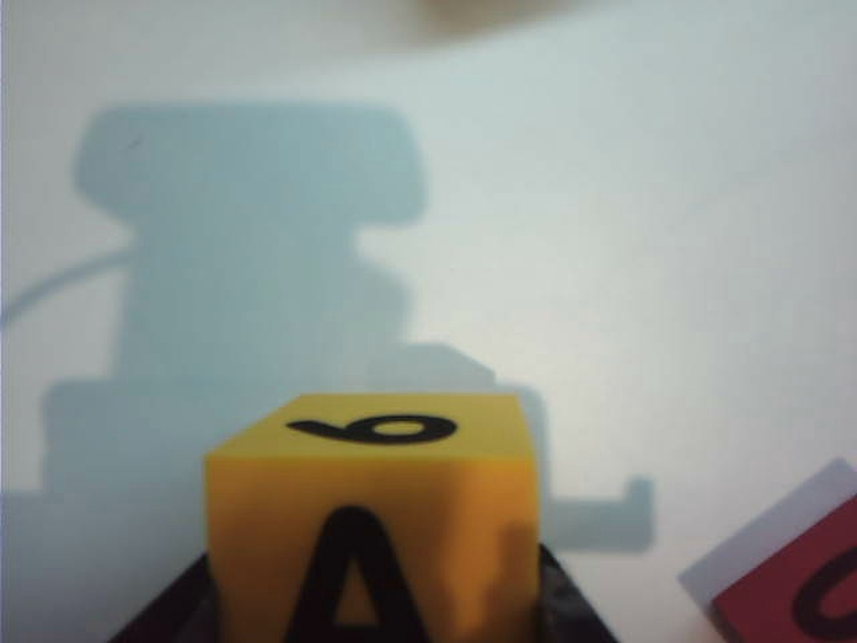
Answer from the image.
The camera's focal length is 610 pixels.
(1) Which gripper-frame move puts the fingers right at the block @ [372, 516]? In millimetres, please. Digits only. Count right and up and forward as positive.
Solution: 0, 13, -2
